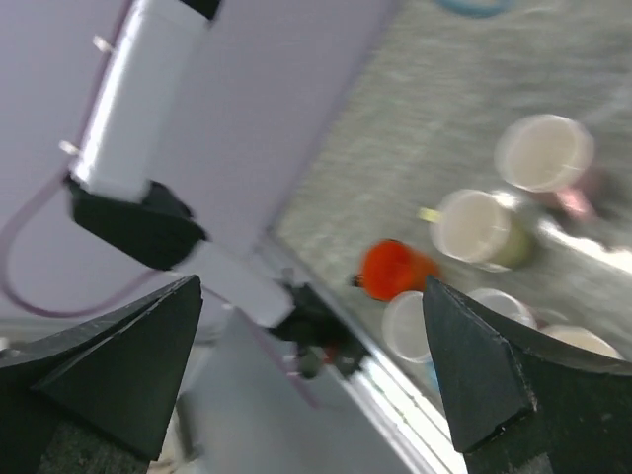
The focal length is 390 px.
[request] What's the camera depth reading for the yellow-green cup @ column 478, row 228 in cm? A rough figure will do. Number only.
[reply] 47
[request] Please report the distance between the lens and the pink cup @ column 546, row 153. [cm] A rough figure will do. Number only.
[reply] 45
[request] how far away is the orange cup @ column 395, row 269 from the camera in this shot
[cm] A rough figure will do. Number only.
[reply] 57
